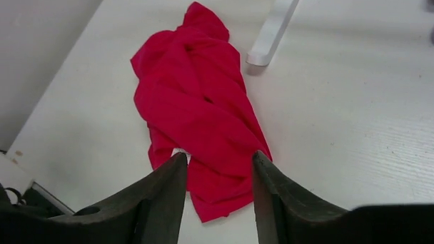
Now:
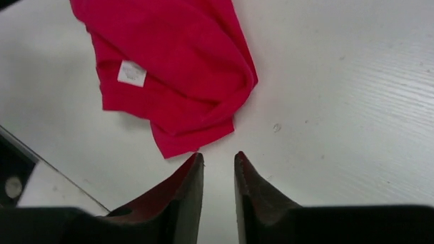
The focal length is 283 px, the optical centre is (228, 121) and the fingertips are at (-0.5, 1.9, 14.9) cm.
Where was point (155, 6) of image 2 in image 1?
[200, 111]
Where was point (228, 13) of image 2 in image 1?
[249, 114]
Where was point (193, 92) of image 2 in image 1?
[225, 170]
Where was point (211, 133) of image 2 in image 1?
[239, 201]
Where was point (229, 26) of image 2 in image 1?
[250, 122]
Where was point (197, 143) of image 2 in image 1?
[228, 209]
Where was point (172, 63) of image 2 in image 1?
[210, 149]
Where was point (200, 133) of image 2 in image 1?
[231, 201]
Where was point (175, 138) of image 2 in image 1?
[212, 205]
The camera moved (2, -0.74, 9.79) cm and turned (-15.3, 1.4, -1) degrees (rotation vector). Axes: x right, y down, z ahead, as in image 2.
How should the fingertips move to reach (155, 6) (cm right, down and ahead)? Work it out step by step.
Match in image 1: (200, 111)
Lens distortion: small
With the camera's turn undone = (200, 111) rotated by (15.3, -1.4, 1) degrees = (192, 32)
Shift in x = 192 − 155 = 37 px
Pixels from centre = 192 − 228 = -36 px
Depth = (focal length × move right − pixels from centre × move ahead) ÷ shift = (283 × 2 − (-36) × 9.79) ÷ 37 = (566 − (-352.44)) ÷ 37 = 918.44 ÷ 37 = 24.8 cm
Right of the camera = (x − centre x) × depth ÷ focal length = (155 − 228) × 24.8 ÷ 283 = -6.4 cm
Down from the camera = (y − centre y) × depth ÷ focal length = (6 − 121) × 24.8 ÷ 283 = -10.1 cm
From the fingertips = (right, down, depth) − fingertips = (-6.4, -10.1, 24.8) − (-0.5, 1.9, 14.9) = (-5.9, -12.0, 9.9) cm
Between the fingers? no
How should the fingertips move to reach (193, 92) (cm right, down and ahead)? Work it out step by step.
Match in image 1: (225, 170)
Lens distortion: small
With the camera's turn undone = (225, 170) rotated by (15.3, -1.4, 1) degrees = (218, 94)
Shift in x = 218 − 193 = 25 px
Pixels from centre = 218 − 228 = -10 px
Depth = (focal length × move right − pixels from centre × move ahead) ÷ shift = (283 × 2 − (-10) × 9.79) ÷ 25 = (566 − (-97.9)) ÷ 25 = 663.9 ÷ 25 = 26.6 cm
Right of the camera = (x − centre x) × depth ÷ focal length = (193 − 228) × 26.6 ÷ 283 = -3.3 cm
Down from the camera = (y − centre y) × depth ÷ focal length = (92 − 121) × 26.6 ÷ 283 = -2.7 cm
From the fingertips = (right, down, depth) − fingertips = (-3.3, -2.7, 26.6) − (-0.5, 1.9, 14.9) = (-2.8, -4.6, 11.7) cm
Between the fingers? no
